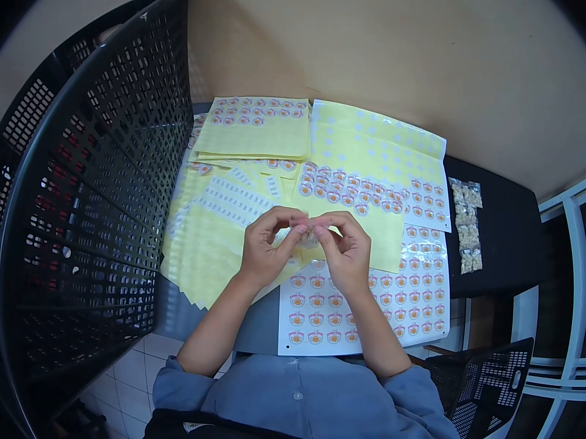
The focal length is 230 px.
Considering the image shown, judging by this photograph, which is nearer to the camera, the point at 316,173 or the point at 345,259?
the point at 345,259

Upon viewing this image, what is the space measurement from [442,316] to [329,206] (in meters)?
0.31

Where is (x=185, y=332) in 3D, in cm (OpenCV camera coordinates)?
(-17.7, 18.3, 30.6)

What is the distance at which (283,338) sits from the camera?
0.31 m

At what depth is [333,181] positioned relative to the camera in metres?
0.40

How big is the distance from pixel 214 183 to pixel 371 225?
11.24 inches

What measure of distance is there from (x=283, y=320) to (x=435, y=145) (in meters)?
0.49

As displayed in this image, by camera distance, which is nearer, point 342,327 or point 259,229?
point 259,229

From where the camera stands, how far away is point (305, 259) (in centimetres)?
34.9

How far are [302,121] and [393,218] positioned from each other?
0.26 meters

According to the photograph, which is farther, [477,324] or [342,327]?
[477,324]

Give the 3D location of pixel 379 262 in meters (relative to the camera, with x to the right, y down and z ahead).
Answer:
(0.146, 0.071, 0.357)

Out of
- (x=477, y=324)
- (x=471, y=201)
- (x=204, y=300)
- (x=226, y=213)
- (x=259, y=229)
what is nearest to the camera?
(x=259, y=229)

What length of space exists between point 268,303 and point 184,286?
13.9cm

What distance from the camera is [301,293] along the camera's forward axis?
33.5 cm

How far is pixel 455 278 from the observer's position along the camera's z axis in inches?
46.80

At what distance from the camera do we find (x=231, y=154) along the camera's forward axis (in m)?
0.39

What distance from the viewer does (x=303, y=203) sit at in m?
0.38

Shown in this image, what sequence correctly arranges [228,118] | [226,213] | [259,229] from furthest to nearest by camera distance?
1. [228,118]
2. [226,213]
3. [259,229]

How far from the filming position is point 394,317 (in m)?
0.33

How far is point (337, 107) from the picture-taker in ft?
1.40

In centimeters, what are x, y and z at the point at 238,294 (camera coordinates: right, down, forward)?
(-6.9, 9.4, 26.8)

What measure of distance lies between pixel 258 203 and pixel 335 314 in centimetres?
21.9
